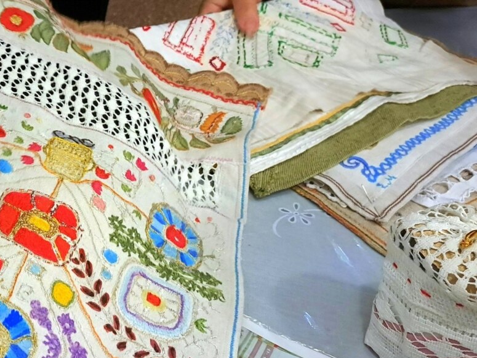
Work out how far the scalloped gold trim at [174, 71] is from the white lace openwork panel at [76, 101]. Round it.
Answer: 18 centimeters
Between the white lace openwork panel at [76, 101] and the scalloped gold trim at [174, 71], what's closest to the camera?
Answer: The white lace openwork panel
